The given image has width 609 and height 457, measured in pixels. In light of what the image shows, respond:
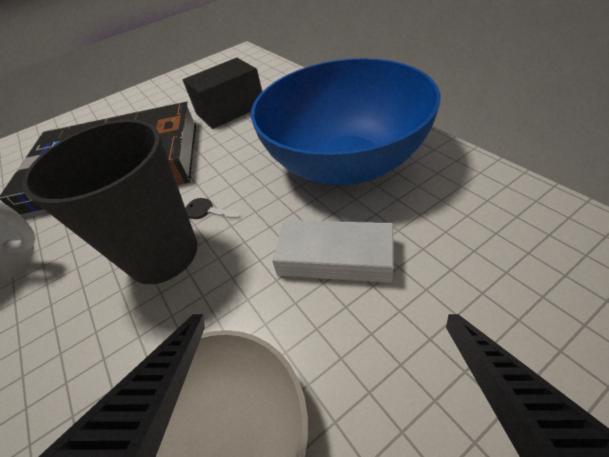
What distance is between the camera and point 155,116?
16.07 inches

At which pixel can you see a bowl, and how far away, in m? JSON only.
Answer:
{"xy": [237, 402], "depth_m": 0.204}

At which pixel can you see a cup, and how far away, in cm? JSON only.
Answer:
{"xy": [123, 209], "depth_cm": 21.1}

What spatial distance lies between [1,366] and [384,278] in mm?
280

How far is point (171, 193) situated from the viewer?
24.2 centimetres

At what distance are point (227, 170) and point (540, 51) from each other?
8.978ft

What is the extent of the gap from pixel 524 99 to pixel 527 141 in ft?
1.33

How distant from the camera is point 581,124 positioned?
1719 millimetres

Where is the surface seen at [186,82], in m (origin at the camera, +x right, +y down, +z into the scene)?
(-0.143, -0.176, 0.418)

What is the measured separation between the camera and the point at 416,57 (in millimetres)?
2467

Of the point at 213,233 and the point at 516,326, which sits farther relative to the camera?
the point at 213,233

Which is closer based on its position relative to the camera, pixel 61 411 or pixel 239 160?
pixel 61 411

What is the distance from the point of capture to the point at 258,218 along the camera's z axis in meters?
0.31

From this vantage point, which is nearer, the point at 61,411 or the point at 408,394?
the point at 408,394

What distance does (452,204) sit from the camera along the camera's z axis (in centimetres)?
29.1

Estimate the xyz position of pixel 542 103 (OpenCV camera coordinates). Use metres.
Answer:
(1.297, -0.681, 1.883)

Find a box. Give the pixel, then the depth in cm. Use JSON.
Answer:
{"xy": [335, 250], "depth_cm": 24.9}

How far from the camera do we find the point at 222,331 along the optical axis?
215 millimetres

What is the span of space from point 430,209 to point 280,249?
0.432 ft

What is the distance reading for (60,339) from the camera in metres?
0.26

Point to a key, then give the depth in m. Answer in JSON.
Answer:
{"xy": [205, 208], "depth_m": 0.325}
